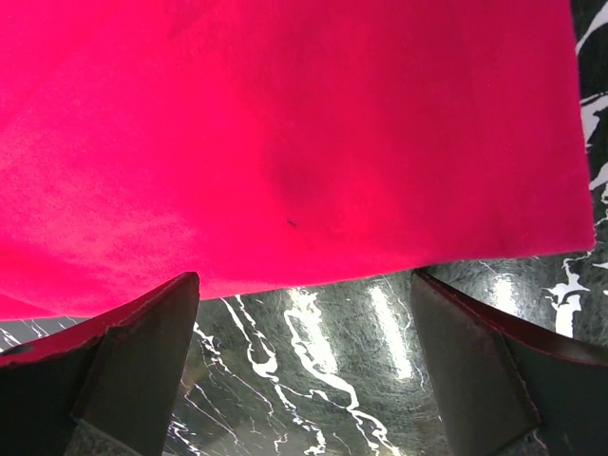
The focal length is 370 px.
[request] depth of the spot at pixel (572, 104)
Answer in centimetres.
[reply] 9.8 cm
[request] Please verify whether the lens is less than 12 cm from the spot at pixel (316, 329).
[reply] No
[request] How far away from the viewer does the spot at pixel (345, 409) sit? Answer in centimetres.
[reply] 23.1 cm
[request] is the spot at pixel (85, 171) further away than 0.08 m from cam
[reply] Yes
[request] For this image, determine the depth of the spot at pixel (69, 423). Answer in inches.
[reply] 2.7 in
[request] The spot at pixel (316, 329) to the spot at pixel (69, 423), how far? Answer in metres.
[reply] 0.132 m
